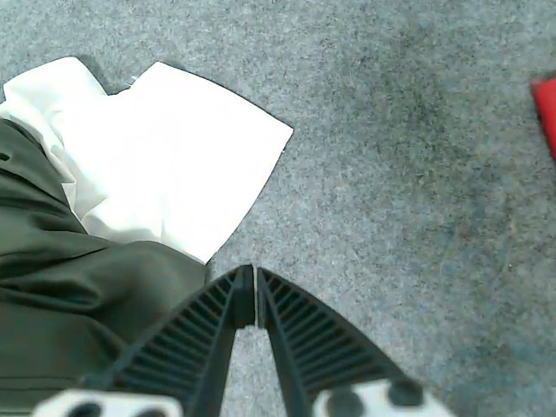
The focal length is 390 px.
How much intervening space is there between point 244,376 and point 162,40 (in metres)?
0.220

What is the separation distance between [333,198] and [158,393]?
7.11 inches

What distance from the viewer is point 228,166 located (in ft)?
0.801

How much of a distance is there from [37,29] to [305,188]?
7.82 inches

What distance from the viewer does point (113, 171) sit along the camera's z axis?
245 mm

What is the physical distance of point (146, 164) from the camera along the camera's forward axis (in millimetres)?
246

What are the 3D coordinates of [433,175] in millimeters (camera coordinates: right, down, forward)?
(98, -18, 239)

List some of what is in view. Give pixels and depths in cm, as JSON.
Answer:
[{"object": "white shirt", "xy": [165, 156], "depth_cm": 24.5}, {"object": "dark green shirt", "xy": [69, 321], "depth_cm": 20.7}]

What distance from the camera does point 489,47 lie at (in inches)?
8.82

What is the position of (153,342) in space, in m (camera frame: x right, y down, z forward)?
(-0.027, 0.032, 0.093)

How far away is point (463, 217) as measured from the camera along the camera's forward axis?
0.793ft

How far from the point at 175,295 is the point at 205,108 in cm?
11.6

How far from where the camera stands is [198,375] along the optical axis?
0.282 ft

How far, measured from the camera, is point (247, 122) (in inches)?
9.49

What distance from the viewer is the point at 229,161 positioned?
24.4 cm
